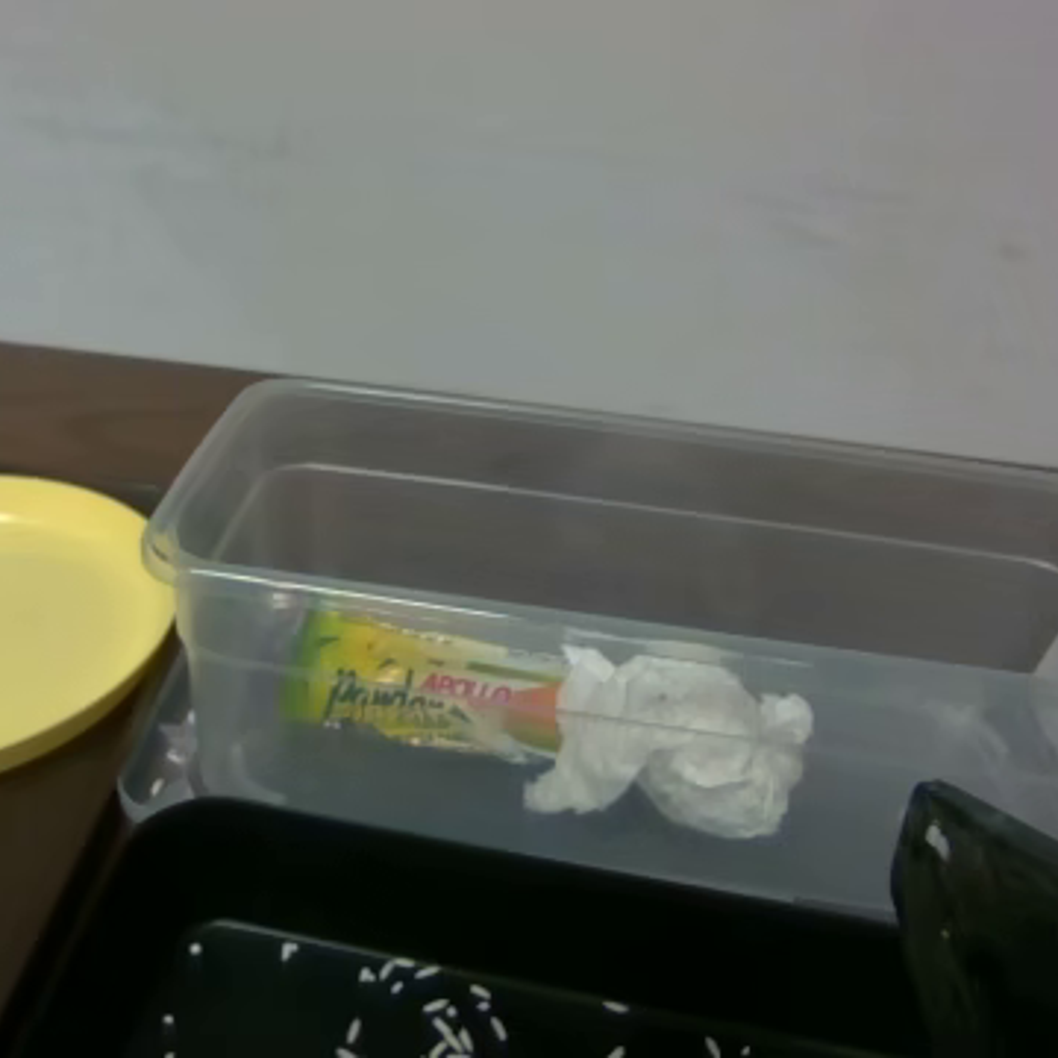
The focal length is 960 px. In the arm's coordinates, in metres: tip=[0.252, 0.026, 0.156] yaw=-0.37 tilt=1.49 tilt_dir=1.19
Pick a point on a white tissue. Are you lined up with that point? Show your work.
White tissue: at (665, 724)
Where the gripper would land if it went straight down: below the picture
Offset right in the picture ≈ 0.076 m
Offset up in the picture ≈ 0.134 m
Picture right, in the arm's axes = (cos(yaw), sin(yaw)) = (cos(-0.37), sin(-0.37)) = (0.932, -0.362)
Picture up, in the arm's axes = (-sin(yaw), cos(yaw)) = (0.362, 0.932)
Move = offset right × picture right + offset up × picture up = 0.076 × (0.932, -0.362) + 0.134 × (0.362, 0.932) = (0.119, 0.097) m
Goal = tip + move = (0.252, 0.026) + (0.119, 0.097) = (0.371, 0.123) m
Length of the move = √(0.119² + 0.097²) = 0.154 m
Lined up (within 0.02 m)? 0.154 ≥ 0.02, so no
